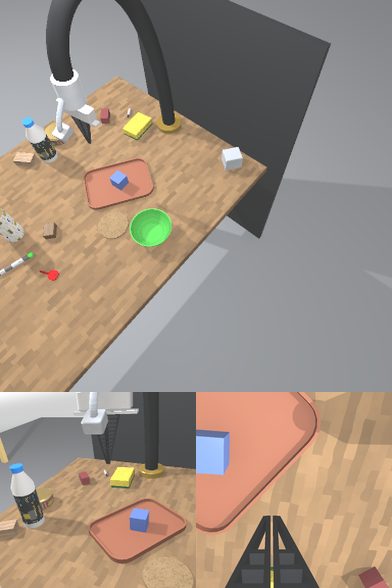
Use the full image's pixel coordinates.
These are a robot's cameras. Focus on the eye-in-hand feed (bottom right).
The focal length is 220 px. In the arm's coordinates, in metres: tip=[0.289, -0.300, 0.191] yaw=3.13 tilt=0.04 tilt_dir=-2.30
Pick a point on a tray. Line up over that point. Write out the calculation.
Tray: at (256, 442)
Going straight down, the gripper lands at: (267, 445)
Error right in the picture ≈ -0.013 m
Error up in the picture ≈ 0.004 m
Picture right, in the arm's axes = (cos(yaw), sin(yaw)) = (cos(3.13), sin(3.13)) = (-1.000, 0.012)
Picture up, in the arm's axes = (-sin(yaw), cos(yaw)) = (-0.012, -1.000)
Move = error right × picture right + error up × picture up = -0.013 × (-1.000, 0.012) + 0.004 × (-0.012, -1.000) = (0.013, -0.004) m
Target = tip + move = (0.289, -0.300) + (0.013, -0.004) = (0.302, -0.304) m
Distance to move = √(0.013² + (-0.004)²) = 0.014 m
Lined up already (within 0.02 m)? 0.014 < 0.02, so yes
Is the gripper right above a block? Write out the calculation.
Block: at (207, 451)
Going straight down, the gripper lands at: (267, 445)
Error right in the picture ≈ -0.060 m
Error up in the picture ≈ 0.002 m
Picture right, in the arm's axes = (cos(yaw), sin(yaw)) = (cos(3.13), sin(3.13)) = (-1.000, 0.012)
Picture up, in the arm's axes = (-sin(yaw), cos(yaw)) = (-0.012, -1.000)
Move = error right × picture right + error up × picture up = -0.060 × (-1.000, 0.012) + 0.002 × (-0.012, -1.000) = (0.060, -0.003) m
Target = tip + move = (0.289, -0.300) + (0.060, -0.003) = (0.349, -0.303) m
Distance to move = √(0.060² + (-0.003)²) = 0.060 m
Lined up (within 0.02 m)? 0.060 ≥ 0.02, so no
